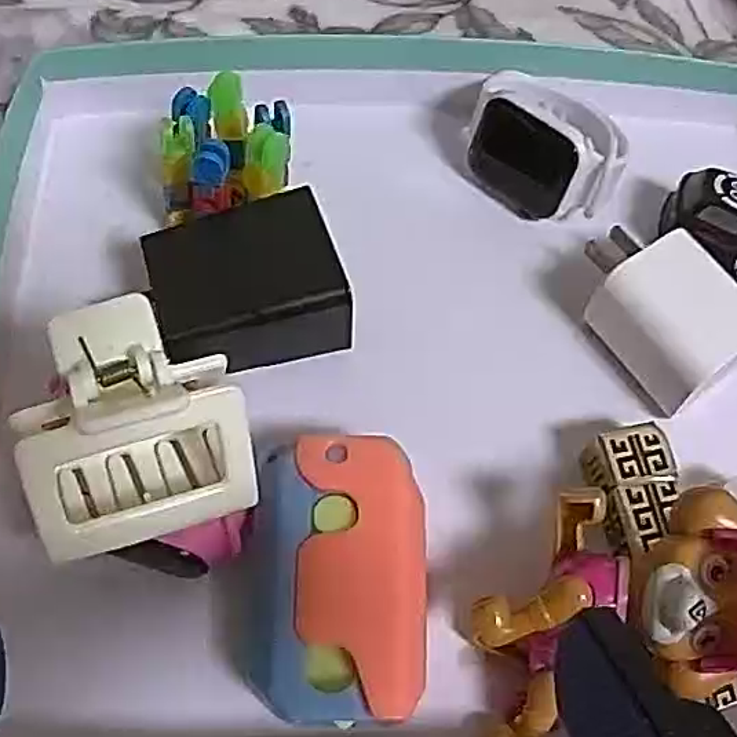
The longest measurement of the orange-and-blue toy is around 7.0 cm.
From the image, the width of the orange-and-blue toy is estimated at 4.2 cm.
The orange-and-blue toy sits 19.2 cm from the camera.
